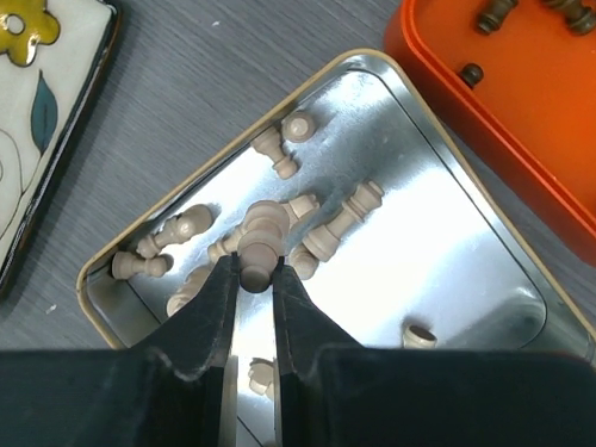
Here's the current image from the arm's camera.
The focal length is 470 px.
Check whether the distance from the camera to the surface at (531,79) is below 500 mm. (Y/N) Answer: Y
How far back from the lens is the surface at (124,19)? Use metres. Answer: approximately 0.246 m
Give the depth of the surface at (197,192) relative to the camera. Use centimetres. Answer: approximately 25.6 cm
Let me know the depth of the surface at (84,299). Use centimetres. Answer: approximately 21.5 cm
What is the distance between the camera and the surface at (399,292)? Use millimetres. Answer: approximately 264 mm
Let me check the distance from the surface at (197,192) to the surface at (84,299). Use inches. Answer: approximately 3.2 in
